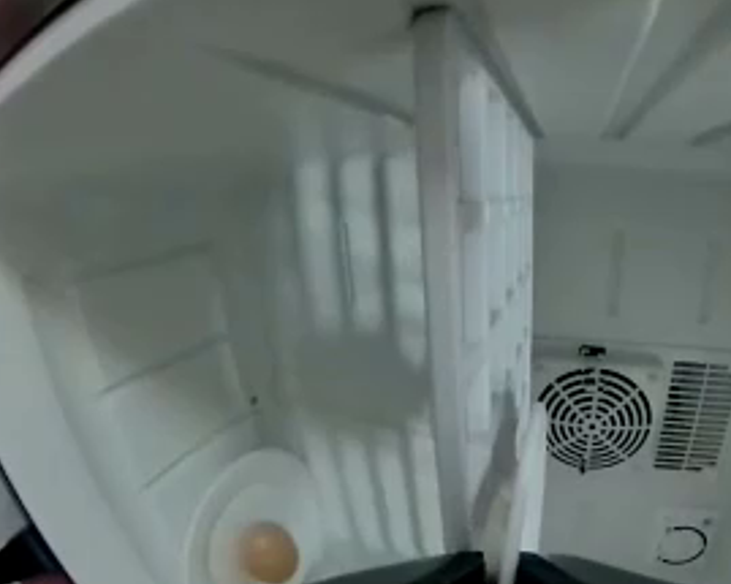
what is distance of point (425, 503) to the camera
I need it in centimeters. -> about 32 centimeters
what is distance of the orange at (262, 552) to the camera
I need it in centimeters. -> about 27 centimeters
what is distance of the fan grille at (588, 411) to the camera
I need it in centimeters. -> about 22 centimeters
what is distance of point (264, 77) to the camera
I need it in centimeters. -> about 10 centimeters
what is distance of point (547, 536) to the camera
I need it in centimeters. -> about 27 centimeters
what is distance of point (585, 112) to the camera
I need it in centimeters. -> about 13 centimeters
